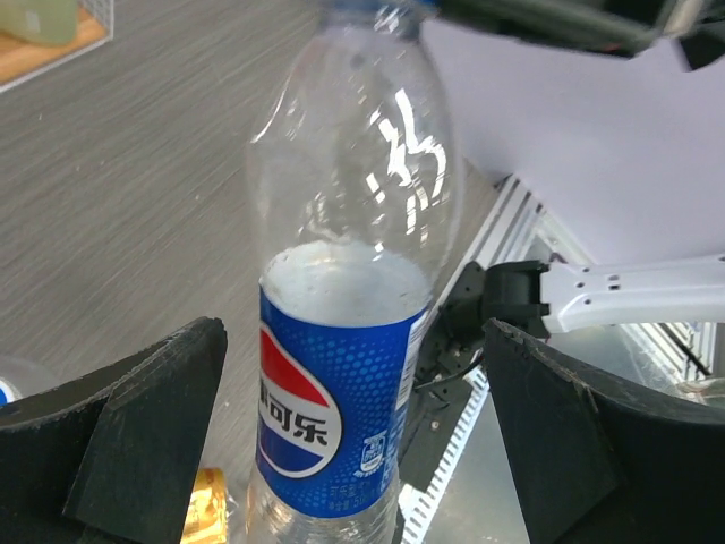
range to the label at x=335, y=384 from gripper tips:
0.036 meters
distance camera to the bottle at x=354, y=159:
0.102 meters
